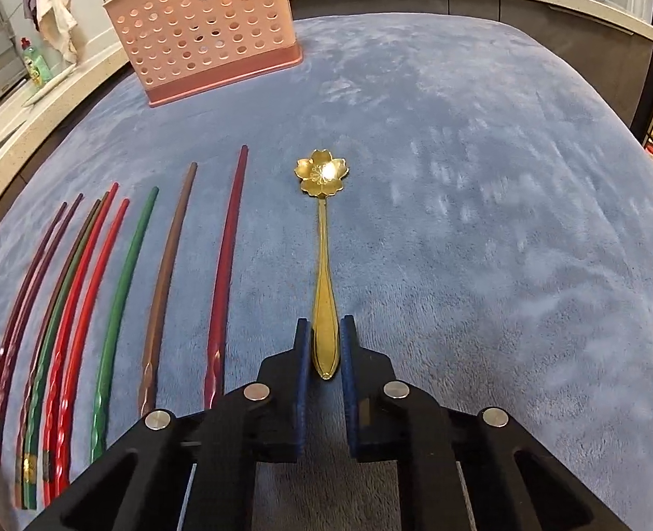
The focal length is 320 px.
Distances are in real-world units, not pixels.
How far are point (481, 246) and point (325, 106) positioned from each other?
0.16m

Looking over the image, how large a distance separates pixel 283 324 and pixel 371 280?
1.64 inches

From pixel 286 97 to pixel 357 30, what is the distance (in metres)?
0.20

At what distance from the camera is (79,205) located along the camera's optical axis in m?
0.21

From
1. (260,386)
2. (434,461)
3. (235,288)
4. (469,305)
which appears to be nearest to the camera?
(434,461)

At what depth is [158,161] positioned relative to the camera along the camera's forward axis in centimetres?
22.1

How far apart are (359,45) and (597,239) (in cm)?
30.6

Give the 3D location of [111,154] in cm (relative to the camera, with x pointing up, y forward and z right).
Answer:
(10.6, 25.1, -21.2)

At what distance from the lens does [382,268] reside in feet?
0.46

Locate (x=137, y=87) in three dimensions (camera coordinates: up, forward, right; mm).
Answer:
(266, 371, -288)

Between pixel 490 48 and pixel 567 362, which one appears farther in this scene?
pixel 490 48

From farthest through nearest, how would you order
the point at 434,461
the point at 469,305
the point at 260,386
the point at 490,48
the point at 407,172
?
the point at 490,48 > the point at 407,172 > the point at 469,305 > the point at 260,386 > the point at 434,461

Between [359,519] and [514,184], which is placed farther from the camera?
[514,184]

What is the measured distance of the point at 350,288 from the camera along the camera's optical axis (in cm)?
13.7

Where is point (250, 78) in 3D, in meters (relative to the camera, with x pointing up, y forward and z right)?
(0.192, 0.284, -0.078)

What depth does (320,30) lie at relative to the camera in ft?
1.16

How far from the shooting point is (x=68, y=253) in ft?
0.60

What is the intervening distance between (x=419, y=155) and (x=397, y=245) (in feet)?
0.22

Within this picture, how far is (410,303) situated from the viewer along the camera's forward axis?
0.13 metres

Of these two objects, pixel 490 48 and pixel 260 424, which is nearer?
pixel 260 424

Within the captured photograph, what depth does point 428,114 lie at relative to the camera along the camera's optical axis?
19.8cm

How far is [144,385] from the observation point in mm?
122

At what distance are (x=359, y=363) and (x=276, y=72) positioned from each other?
0.976 feet
